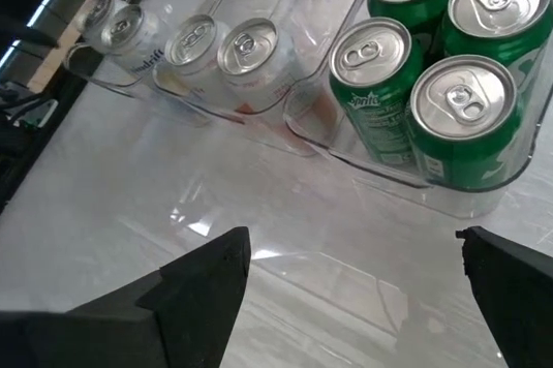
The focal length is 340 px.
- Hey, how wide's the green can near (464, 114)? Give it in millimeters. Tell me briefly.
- The real-world width of the green can near (464, 114) is close to 60 millimeters.
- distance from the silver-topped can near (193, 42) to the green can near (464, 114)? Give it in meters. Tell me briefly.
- From the silver-topped can near (193, 42) to the green can near (464, 114) it is 0.234 meters.
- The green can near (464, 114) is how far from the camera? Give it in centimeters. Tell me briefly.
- The camera sees the green can near (464, 114) at a depth of 18.3 centimeters.
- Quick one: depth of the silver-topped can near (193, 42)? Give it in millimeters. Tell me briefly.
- The camera sees the silver-topped can near (193, 42) at a depth of 291 millimeters.
